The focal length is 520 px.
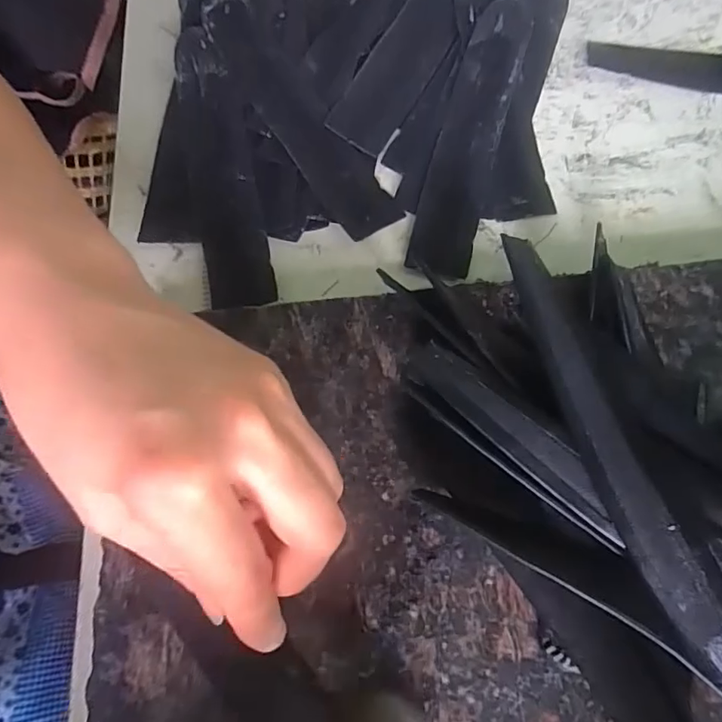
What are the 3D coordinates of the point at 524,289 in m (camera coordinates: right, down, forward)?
(0.071, -0.031, 0.215)

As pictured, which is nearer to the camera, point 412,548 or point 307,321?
point 412,548

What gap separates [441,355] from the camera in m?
0.209

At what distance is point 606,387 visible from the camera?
19.7cm

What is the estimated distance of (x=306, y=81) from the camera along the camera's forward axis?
0.301 metres

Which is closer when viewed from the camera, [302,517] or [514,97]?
[302,517]

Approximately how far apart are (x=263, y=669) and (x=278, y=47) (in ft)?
1.071

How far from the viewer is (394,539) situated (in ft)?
0.696

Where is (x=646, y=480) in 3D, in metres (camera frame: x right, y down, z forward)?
(0.102, 0.042, 0.177)

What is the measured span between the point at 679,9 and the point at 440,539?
352 millimetres

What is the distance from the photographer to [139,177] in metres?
0.307

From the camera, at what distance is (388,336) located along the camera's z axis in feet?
0.777

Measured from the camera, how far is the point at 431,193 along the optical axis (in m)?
0.279

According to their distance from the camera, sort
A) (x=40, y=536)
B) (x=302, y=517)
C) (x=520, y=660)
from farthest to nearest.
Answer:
1. (x=40, y=536)
2. (x=520, y=660)
3. (x=302, y=517)

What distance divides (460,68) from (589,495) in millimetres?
248

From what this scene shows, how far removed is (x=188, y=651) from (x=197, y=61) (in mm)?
308

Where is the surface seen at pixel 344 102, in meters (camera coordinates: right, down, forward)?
(-0.008, -0.151, 0.293)

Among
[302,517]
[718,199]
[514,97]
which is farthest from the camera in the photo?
[514,97]

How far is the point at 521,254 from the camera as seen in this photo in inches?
8.51

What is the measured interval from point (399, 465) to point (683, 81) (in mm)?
283

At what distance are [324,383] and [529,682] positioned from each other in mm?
140

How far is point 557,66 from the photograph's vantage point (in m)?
0.299
